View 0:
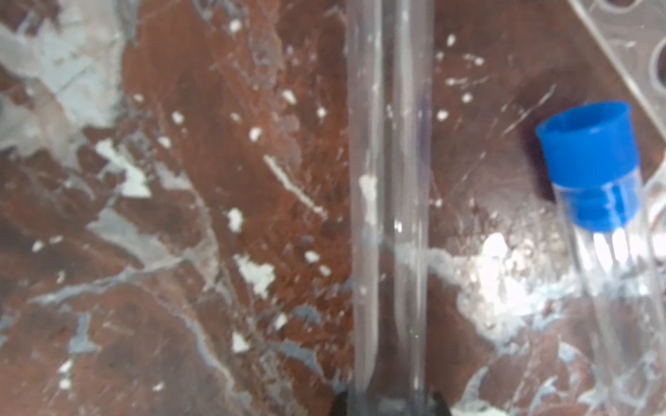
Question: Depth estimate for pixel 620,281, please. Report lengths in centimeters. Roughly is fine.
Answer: 9 cm

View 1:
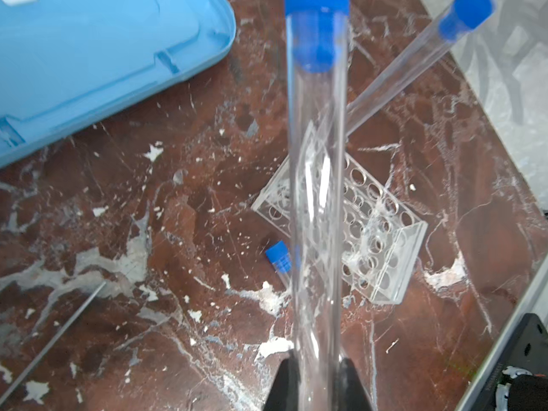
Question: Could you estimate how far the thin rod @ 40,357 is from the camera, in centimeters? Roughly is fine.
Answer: 17 cm

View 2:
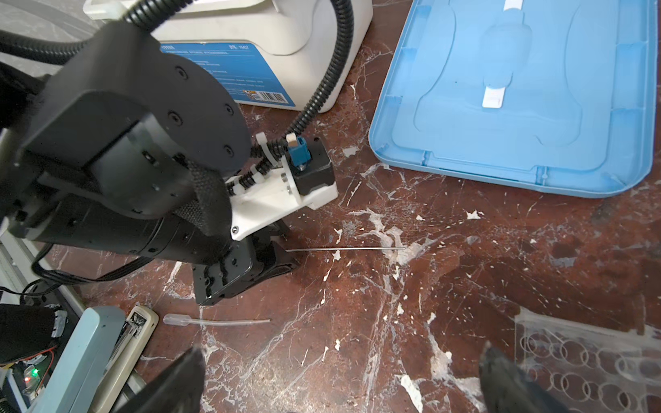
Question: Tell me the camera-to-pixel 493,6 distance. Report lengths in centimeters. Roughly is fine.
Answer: 34 cm

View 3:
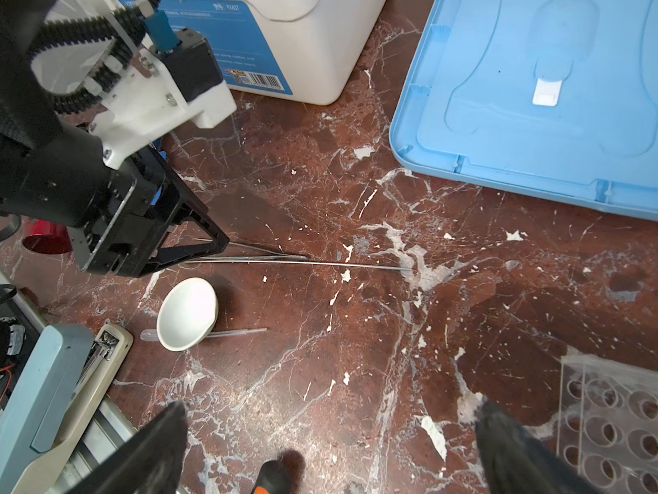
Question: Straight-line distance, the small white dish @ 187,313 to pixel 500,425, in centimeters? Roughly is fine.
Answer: 28 cm

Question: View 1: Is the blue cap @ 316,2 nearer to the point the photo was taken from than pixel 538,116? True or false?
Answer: True

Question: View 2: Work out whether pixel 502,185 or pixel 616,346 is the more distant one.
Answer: Pixel 502,185

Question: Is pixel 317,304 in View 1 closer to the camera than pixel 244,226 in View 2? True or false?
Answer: True

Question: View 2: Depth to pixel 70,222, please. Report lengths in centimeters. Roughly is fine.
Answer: 15 cm

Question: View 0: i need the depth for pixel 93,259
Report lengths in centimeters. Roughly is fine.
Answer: 10 cm

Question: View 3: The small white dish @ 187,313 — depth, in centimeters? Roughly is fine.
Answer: 29 cm

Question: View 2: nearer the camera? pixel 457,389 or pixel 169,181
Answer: Pixel 169,181

